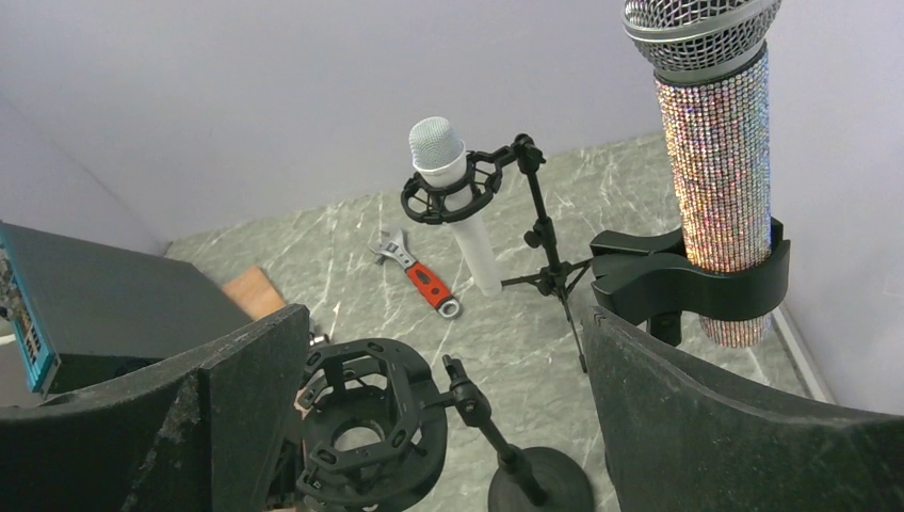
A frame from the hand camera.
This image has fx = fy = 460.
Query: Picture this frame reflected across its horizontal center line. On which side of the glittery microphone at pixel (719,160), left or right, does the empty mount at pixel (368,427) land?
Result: left
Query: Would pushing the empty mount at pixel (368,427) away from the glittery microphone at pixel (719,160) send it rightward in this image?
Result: no
